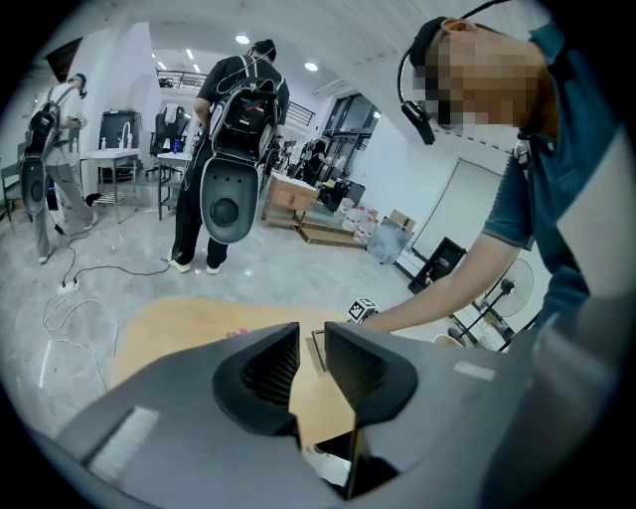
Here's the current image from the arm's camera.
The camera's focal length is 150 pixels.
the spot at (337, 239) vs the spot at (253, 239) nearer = spot at (253, 239)
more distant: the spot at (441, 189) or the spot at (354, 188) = spot at (354, 188)
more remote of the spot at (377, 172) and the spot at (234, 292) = spot at (377, 172)
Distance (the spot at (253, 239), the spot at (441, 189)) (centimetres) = 347
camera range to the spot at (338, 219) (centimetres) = 328
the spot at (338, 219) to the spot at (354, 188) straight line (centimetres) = 84
